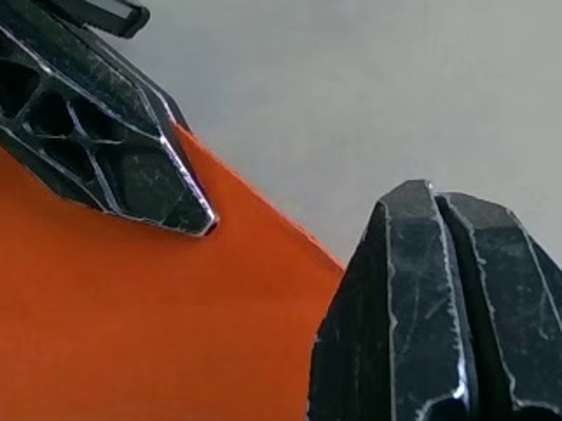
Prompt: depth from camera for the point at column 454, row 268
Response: roughly 7.2 centimetres

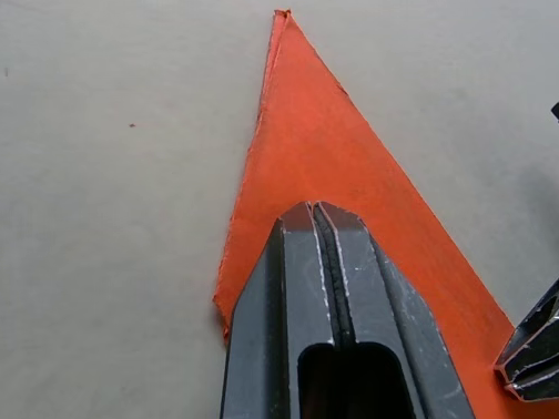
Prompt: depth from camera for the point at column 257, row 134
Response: roughly 12.0 centimetres

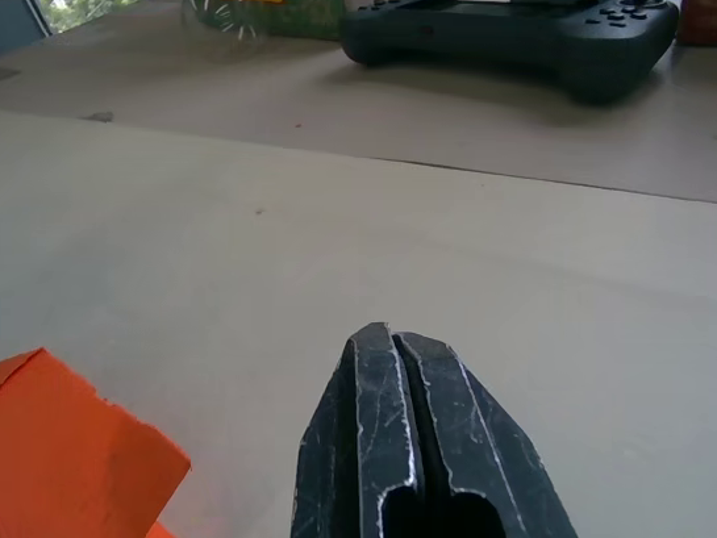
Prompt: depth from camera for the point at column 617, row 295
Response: roughly 18.1 centimetres

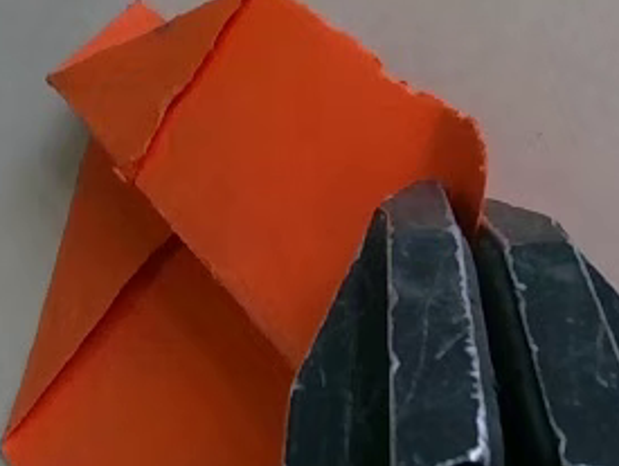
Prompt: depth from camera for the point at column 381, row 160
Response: roughly 11.5 centimetres

